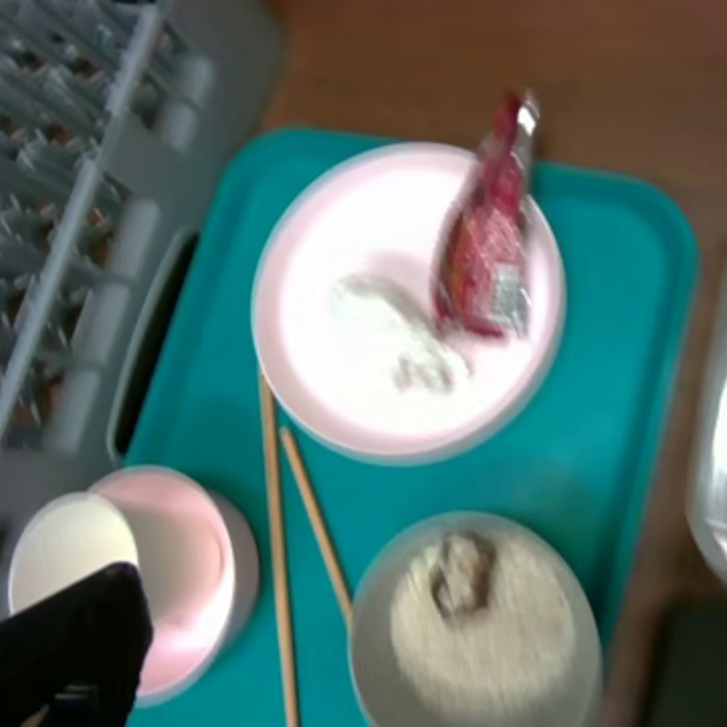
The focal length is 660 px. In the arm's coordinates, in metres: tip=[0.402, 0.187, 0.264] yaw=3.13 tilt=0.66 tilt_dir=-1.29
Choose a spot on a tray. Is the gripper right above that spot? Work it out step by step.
Tray: at (556, 473)
Going straight down, the gripper lands at: (564, 526)
Offset right in the picture ~ -0.004 m
Offset up in the picture ~ 0.027 m
Picture right, in the arm's axes = (cos(yaw), sin(yaw)) = (cos(3.13), sin(3.13)) = (-1.000, 0.012)
Picture up, in the arm's axes = (-sin(yaw), cos(yaw)) = (-0.012, -1.000)
Move = offset right * picture right + offset up * picture up = -0.004 * (-1.000, 0.012) + 0.027 * (-0.012, -1.000) = (0.004, -0.027) m
Target = tip + move = (0.402, 0.187) + (0.004, -0.027) = (0.406, 0.160) m
Length of the move = sqrt(0.004**2 + (-0.027)**2) = 0.027 m
Lined up (within 0.02 m)? 0.027 >= 0.02, so no
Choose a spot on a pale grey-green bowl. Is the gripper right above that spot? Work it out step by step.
Pale grey-green bowl: at (376, 697)
Going straight down, the gripper lands at: (564, 526)
Offset right in the picture ~ -0.089 m
Offset up in the picture ~ -0.081 m
Picture right, in the arm's axes = (cos(yaw), sin(yaw)) = (cos(3.13), sin(3.13)) = (-1.000, 0.012)
Picture up, in the arm's axes = (-sin(yaw), cos(yaw)) = (-0.012, -1.000)
Move = offset right * picture right + offset up * picture up = -0.089 * (-1.000, 0.012) + (-0.081) * (-0.012, -1.000) = (0.090, 0.080) m
Target = tip + move = (0.402, 0.187) + (0.090, 0.080) = (0.492, 0.267) m
Length of the move = sqrt(0.090**2 + 0.080**2) = 0.120 m
Lined up (within 0.02 m)? 0.120 >= 0.02, so no
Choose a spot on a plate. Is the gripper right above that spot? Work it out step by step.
Plate: at (360, 229)
Going straight down, the gripper lands at: (564, 526)
Offset right in the picture ~ -0.121 m
Offset up in the picture ~ 0.177 m
Picture right, in the arm's axes = (cos(yaw), sin(yaw)) = (cos(3.13), sin(3.13)) = (-1.000, 0.012)
Picture up, in the arm's axes = (-sin(yaw), cos(yaw)) = (-0.012, -1.000)
Move = offset right * picture right + offset up * picture up = -0.121 * (-1.000, 0.012) + 0.177 * (-0.012, -1.000) = (0.119, -0.178) m
Target = tip + move = (0.402, 0.187) + (0.119, -0.178) = (0.521, 0.009) m
Length of the move = sqrt(0.119**2 + (-0.178)**2) = 0.214 m
Lined up (within 0.02 m)? 0.214 >= 0.02, so no
